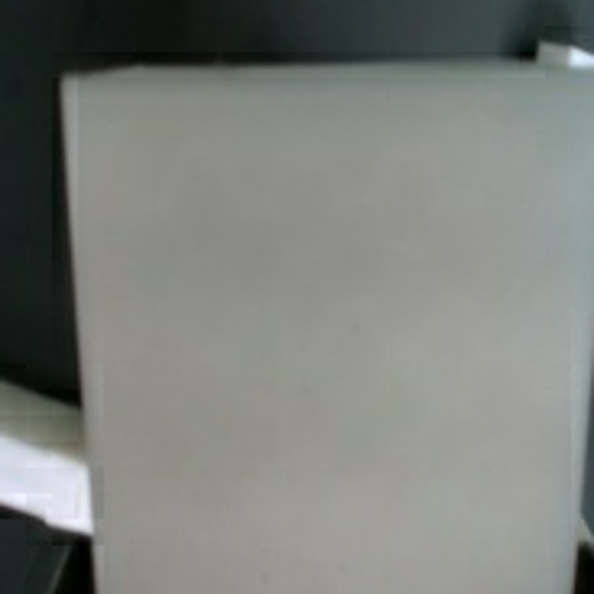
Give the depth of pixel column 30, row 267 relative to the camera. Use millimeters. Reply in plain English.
About 252 mm.

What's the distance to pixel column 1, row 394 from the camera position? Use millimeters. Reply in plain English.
The camera is 257 mm from pixel column 1, row 394.

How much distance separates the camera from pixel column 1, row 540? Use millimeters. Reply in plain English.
Approximately 277 mm.

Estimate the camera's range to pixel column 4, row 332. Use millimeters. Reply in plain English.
257 mm from the camera.

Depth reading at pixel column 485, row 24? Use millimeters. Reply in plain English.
Maybe 236 mm.

